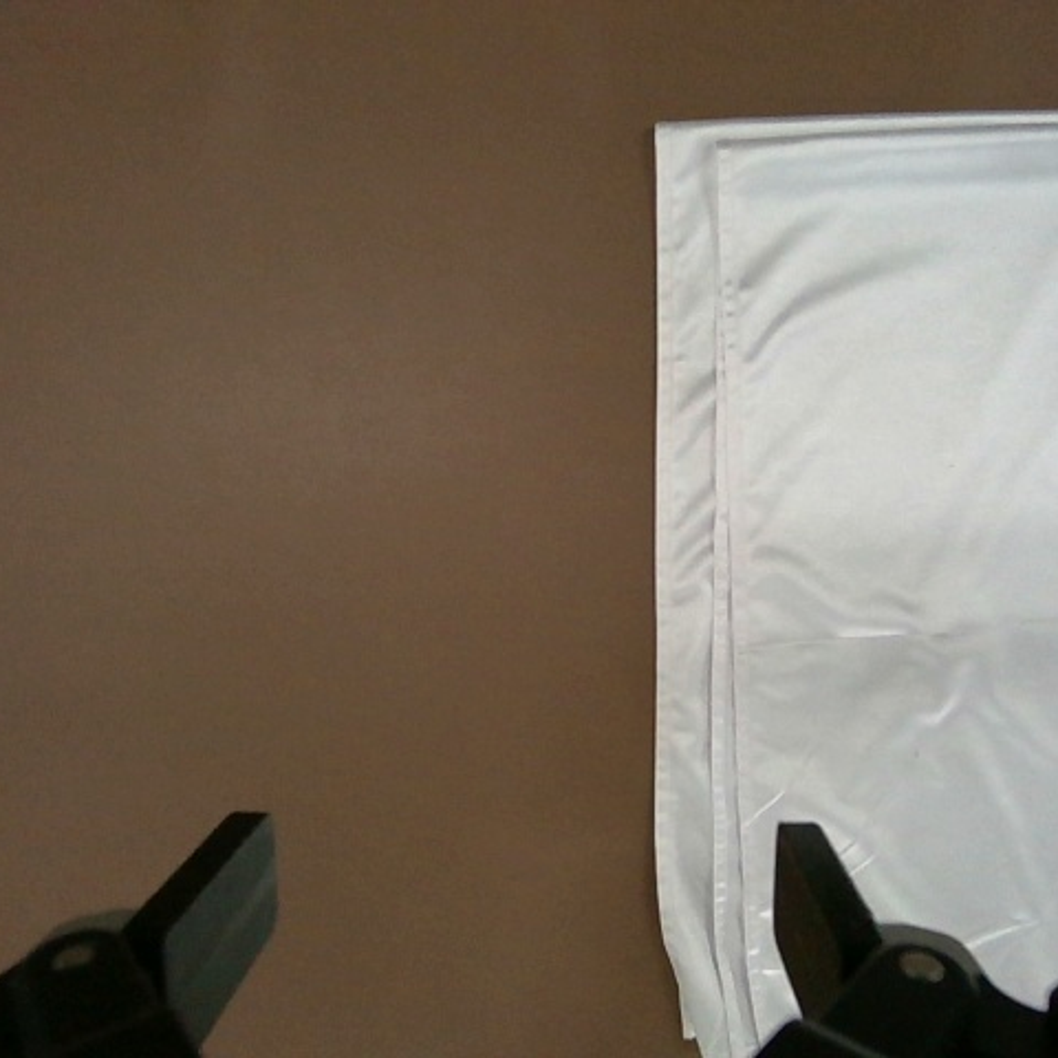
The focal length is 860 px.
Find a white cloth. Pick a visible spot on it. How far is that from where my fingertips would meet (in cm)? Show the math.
Where the fingertips would meet: at (526, 861), depth: about 16.4 cm
White cloth: at (966, 424), depth: about 60.9 cm
Ahead = object depth - fingertip depth = 60.9 - 16.4 = 44.5 cm
Right of the fingertips: about 28.7 cm
Down from the fingertips: about -14.4 cm
Distance = sqrt(ahead^2 + right^2 + down^2) = sqrt(44.5^2 + 28.7^2 + (-14.4)^2) = 54.9 cm
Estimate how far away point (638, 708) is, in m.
0.63
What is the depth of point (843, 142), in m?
0.59
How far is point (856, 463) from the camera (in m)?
0.61
